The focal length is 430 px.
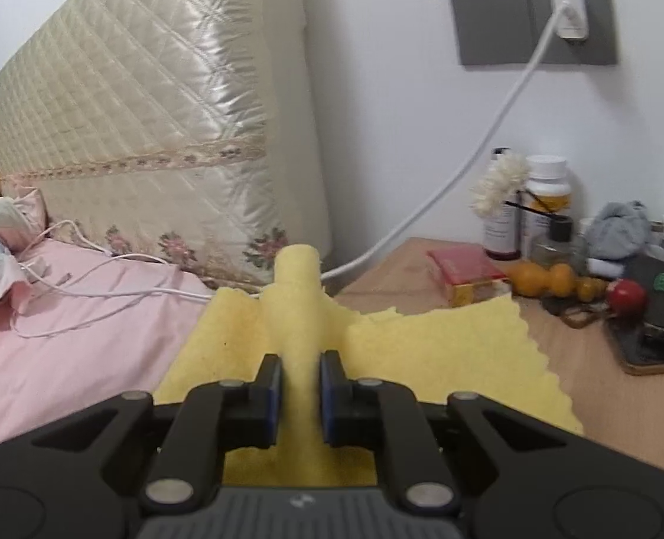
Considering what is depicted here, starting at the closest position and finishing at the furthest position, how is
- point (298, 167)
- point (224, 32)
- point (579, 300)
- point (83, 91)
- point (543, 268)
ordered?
point (579, 300), point (543, 268), point (224, 32), point (298, 167), point (83, 91)

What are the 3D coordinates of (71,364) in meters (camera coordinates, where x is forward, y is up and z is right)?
(0.347, -0.088, -0.234)

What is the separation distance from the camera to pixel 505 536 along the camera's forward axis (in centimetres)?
4.6

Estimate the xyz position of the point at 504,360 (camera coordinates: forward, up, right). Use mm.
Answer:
(147, -32, 61)

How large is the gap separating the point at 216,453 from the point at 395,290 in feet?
1.081

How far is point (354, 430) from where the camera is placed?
0.301 feet

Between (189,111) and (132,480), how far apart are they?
44.8 cm

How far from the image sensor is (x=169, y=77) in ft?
1.454

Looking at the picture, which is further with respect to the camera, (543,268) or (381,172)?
(381,172)

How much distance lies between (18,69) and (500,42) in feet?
3.118

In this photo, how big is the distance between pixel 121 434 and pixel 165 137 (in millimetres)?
477

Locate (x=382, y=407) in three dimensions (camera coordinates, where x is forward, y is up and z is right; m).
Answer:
(0.087, -0.028, 0.010)

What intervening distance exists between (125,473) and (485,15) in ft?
1.440

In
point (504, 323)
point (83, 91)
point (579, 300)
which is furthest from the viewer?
point (83, 91)

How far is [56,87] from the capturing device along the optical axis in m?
0.614

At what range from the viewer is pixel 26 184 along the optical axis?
828 millimetres

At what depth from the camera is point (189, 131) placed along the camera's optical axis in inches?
17.93

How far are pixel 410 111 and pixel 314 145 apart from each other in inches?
4.73

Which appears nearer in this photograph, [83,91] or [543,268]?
[543,268]

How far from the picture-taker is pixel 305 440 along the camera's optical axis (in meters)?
0.113

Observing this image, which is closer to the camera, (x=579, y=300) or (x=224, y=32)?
(x=579, y=300)

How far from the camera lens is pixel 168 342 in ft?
1.303

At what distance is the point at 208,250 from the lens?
514 mm
